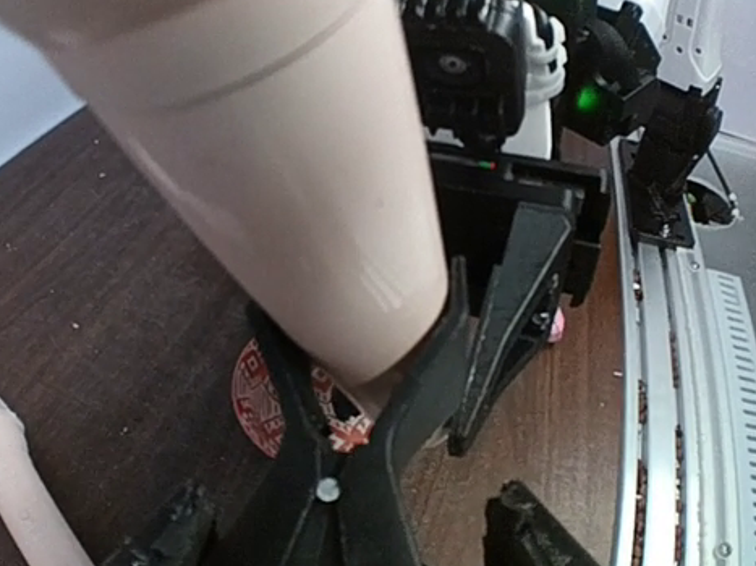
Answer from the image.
- How far forward must the end effector still travel before its fingertips draw even with the stand located at (254,401)?
A. 0.171 m
B. 0.333 m
- A
- To center the gripper on the stand located at (254,401), go left or right?
A. left
B. right
- A
